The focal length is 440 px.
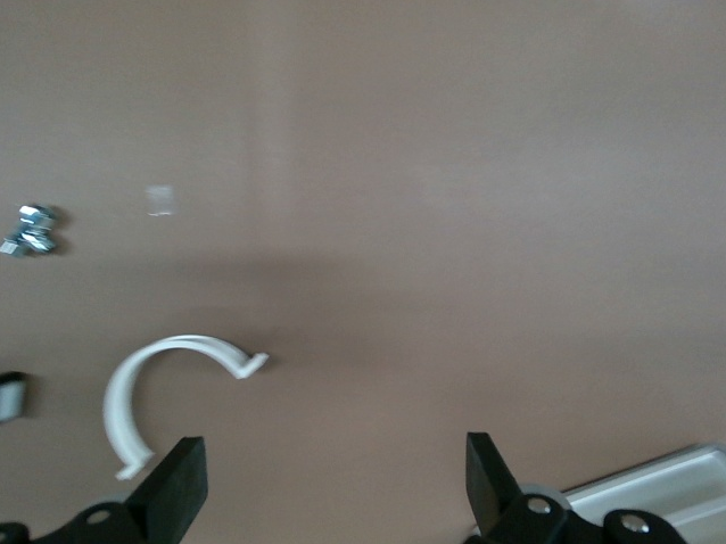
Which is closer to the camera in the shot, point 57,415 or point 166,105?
point 166,105

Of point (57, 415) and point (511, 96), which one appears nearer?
point (511, 96)

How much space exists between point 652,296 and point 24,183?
658 mm

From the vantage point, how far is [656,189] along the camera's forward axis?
443mm

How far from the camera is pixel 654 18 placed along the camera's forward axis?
16.68 inches

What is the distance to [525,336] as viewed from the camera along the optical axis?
1.520ft

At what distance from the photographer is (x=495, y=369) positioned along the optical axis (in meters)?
0.468

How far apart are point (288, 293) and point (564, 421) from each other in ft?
1.083

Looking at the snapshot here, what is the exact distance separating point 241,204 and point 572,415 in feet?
1.372

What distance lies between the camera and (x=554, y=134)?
438 millimetres

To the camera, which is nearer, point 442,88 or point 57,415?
point 442,88

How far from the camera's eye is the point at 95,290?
46.1cm

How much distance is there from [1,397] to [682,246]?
0.718 meters

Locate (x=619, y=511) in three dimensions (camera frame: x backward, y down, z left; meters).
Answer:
(-0.099, 0.055, -0.059)

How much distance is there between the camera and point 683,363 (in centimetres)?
46.5

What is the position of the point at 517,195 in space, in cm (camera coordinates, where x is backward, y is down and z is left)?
(-44.5, -7.8, -15.6)

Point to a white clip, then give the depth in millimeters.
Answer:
(120, 400), 462 millimeters

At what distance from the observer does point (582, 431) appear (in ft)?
1.562
